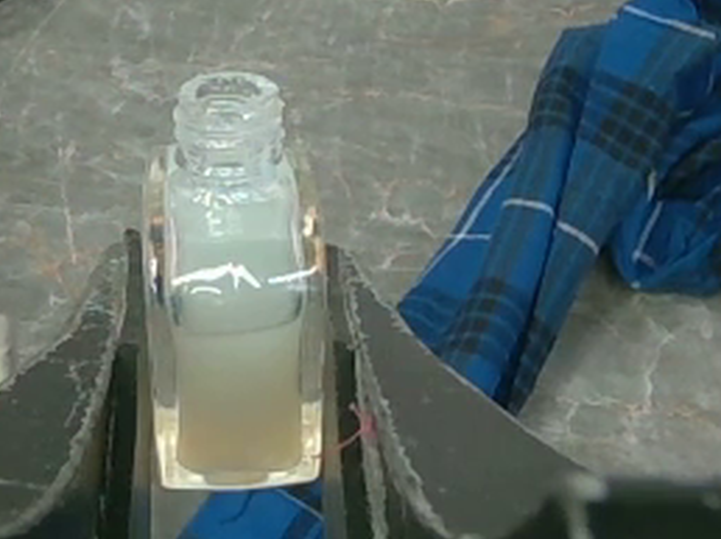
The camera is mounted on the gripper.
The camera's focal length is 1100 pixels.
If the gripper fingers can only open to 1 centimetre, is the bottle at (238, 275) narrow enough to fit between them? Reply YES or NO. NO.
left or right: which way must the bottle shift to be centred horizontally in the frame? Right.
